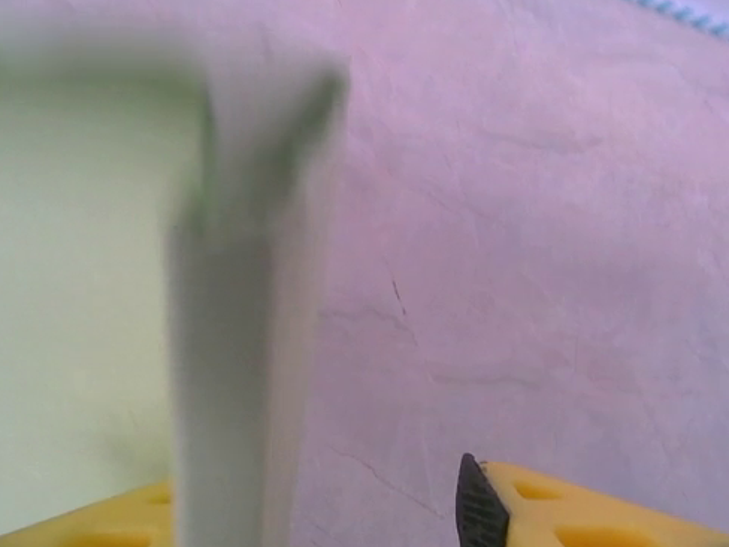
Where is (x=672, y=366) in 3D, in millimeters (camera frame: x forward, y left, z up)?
(237, -123, -37)

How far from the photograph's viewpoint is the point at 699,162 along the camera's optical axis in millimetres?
296

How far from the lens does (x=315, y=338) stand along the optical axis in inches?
9.51

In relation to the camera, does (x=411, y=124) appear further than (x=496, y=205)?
Yes

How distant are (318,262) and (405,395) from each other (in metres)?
0.07

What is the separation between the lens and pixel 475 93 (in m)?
0.32

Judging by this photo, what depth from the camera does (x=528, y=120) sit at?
12.27 inches

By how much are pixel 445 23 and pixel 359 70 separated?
6.8 cm

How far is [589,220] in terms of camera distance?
276mm

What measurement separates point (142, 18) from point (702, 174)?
1.083 ft

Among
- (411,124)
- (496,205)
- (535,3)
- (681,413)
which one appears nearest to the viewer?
(681,413)

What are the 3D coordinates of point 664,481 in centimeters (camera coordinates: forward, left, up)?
(21.3, -10.7, -7.5)

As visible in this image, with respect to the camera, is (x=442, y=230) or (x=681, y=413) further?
(x=442, y=230)

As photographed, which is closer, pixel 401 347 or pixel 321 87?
pixel 401 347

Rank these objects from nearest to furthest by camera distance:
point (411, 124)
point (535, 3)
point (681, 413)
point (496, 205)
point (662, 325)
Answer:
point (681, 413) < point (662, 325) < point (496, 205) < point (411, 124) < point (535, 3)

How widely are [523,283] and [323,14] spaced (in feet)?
0.71

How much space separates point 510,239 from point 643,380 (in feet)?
0.26

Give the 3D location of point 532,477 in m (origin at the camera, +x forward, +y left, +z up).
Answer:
(0.083, -0.023, -0.029)

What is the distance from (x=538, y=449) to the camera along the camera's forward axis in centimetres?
21.9

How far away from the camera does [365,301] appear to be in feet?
0.83

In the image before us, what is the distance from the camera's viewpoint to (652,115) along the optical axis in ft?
1.03

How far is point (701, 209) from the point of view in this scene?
280mm

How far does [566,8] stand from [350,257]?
228 millimetres
